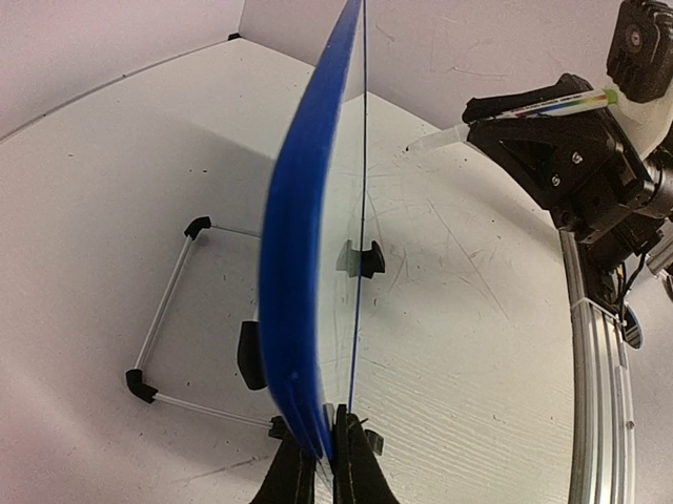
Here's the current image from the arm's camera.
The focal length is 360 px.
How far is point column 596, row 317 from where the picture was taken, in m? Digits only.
0.389
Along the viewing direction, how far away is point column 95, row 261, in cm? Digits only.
24.7
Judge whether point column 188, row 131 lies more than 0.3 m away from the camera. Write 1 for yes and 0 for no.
1
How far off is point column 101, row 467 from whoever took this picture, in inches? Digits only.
6.3
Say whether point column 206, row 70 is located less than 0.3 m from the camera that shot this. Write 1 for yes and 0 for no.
0
